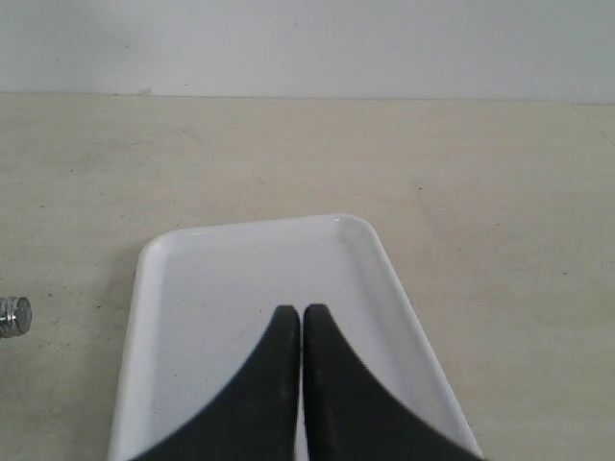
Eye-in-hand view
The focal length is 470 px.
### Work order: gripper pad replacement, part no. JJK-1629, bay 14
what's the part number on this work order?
JJK-1629

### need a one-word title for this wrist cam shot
Tray

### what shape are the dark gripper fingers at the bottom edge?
They're tapered, narrowing to slim tips that sit side by side.

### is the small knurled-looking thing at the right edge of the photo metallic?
It does look metallic, but it's at the left edge, not the right.

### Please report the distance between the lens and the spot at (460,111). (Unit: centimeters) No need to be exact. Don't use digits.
sixty-three centimetres

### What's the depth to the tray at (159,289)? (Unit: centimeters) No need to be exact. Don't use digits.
thirty-six centimetres

